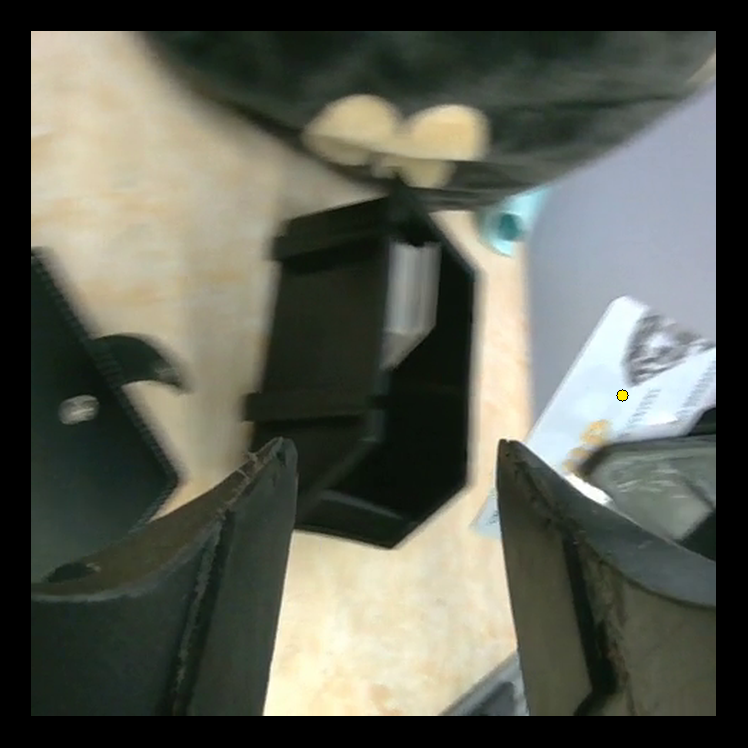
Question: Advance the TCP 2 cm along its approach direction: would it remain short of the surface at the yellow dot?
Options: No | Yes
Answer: Yes

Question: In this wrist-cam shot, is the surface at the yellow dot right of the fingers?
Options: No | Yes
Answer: Yes

